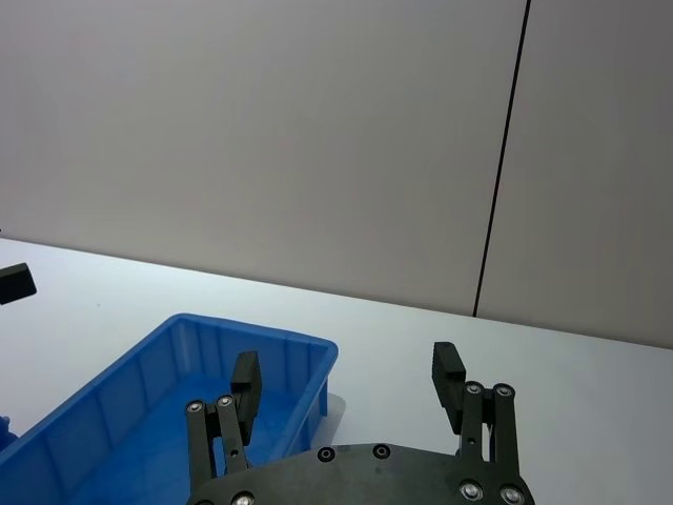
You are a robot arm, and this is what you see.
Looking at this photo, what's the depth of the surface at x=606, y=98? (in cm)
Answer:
Around 43.5 centimetres.
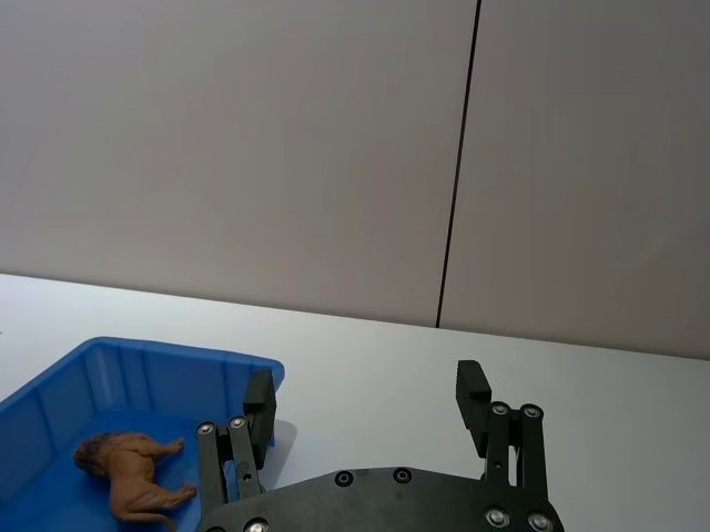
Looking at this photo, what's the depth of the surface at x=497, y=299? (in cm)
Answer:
Around 54.4 centimetres.
